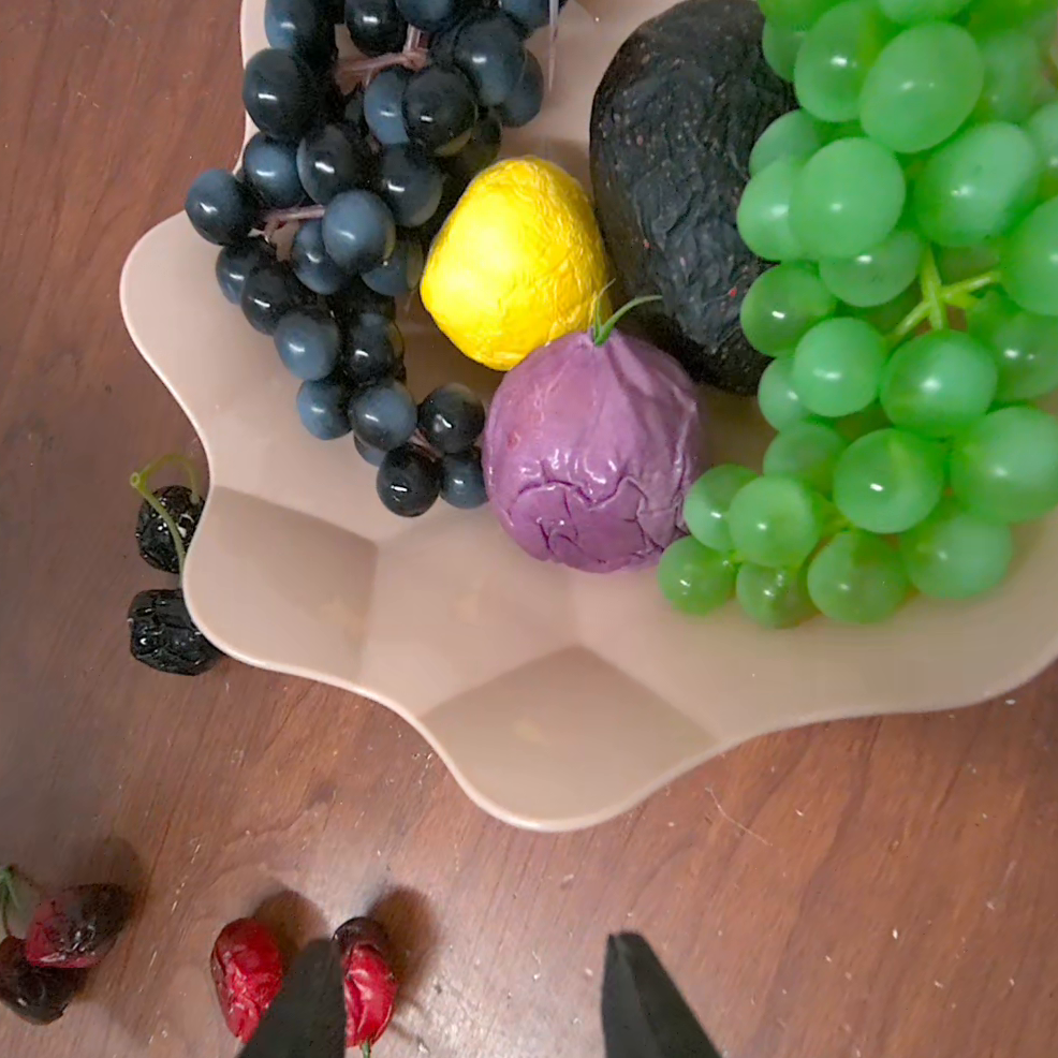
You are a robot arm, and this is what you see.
After turning the picture upside down, would the lemon end up nearer the bottom edge than the purple fruit seen at [591, 452]?
A) yes
B) no
Answer: A
Which way in the image would the lemon need to slide to cover the avocado, left or right?
A) left
B) right
Answer: B
One person says the lemon is left of the avocado in the camera view; another says right. Which word did the correct person use: left or right?
A) right
B) left
Answer: B
